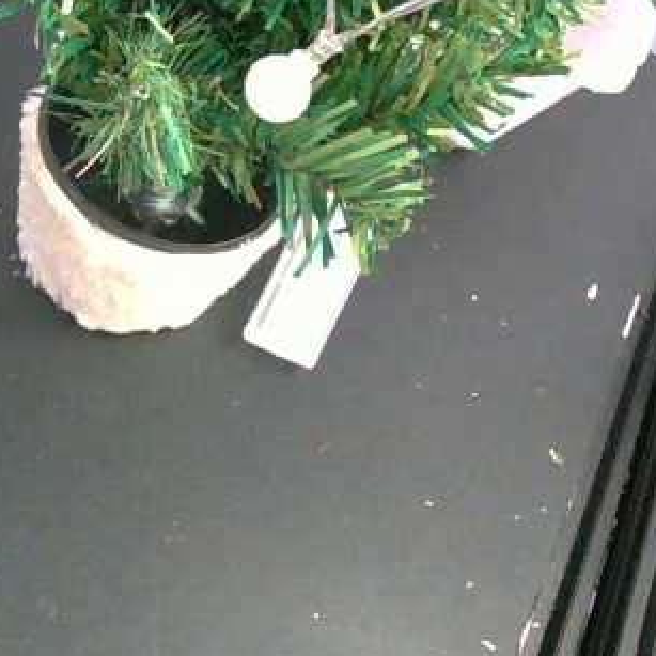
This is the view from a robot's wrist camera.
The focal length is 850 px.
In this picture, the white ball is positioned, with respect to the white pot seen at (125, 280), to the right.
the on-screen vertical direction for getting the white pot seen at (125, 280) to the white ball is up
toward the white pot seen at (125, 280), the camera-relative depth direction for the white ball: farther
